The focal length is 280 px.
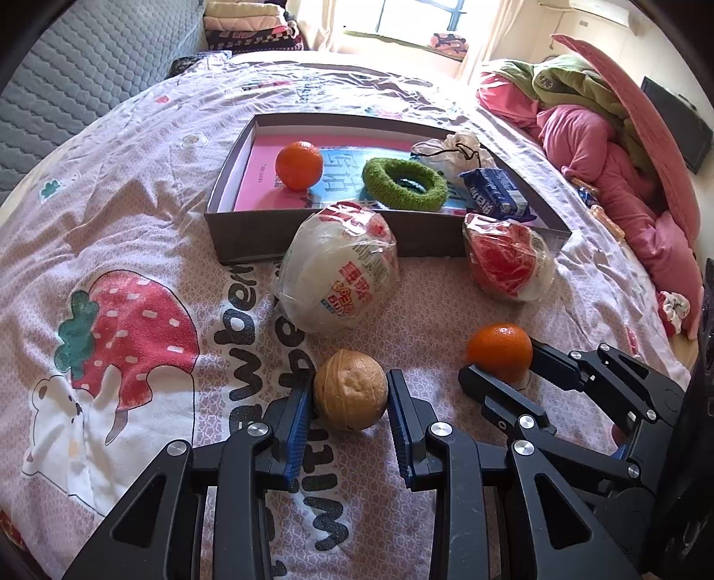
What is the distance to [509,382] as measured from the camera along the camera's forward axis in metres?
0.129

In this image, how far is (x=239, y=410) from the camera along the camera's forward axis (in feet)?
0.370

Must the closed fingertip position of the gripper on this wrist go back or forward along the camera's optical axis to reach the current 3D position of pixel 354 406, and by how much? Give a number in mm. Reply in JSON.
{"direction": "back", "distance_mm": 29}

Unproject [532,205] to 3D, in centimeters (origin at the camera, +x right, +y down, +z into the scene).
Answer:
(19.9, -11.2, 24.3)

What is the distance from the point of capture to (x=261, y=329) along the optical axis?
0.437ft

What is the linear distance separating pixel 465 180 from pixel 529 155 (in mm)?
379

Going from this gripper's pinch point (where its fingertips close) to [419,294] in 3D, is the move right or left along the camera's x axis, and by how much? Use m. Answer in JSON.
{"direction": "right", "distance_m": 0.041}

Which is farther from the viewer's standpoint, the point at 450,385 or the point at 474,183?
the point at 474,183

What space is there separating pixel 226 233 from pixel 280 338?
0.071 m

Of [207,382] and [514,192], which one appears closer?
[207,382]

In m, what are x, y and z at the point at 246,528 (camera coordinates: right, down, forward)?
(-0.023, 0.048, 0.041)

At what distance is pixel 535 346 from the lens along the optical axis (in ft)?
0.440

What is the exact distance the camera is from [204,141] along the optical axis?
24.8 centimetres

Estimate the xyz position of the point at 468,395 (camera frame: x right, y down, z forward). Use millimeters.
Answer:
(63, 49, 135)

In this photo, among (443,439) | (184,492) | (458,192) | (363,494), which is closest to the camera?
(184,492)

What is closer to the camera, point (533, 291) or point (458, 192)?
point (533, 291)

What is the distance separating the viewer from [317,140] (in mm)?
283

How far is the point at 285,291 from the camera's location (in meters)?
0.113

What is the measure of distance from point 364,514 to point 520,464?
0.072m

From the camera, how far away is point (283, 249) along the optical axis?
0.164 meters

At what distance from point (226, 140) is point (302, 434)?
1.070 ft

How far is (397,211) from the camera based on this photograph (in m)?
0.154

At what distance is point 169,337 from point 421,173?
0.233 metres

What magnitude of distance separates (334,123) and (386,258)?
272mm

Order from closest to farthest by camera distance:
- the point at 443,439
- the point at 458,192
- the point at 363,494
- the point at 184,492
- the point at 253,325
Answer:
the point at 184,492 < the point at 443,439 < the point at 363,494 < the point at 253,325 < the point at 458,192

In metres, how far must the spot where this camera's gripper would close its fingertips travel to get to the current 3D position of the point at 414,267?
0.084

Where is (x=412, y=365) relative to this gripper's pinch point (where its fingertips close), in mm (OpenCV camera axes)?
(32, -3, 12)
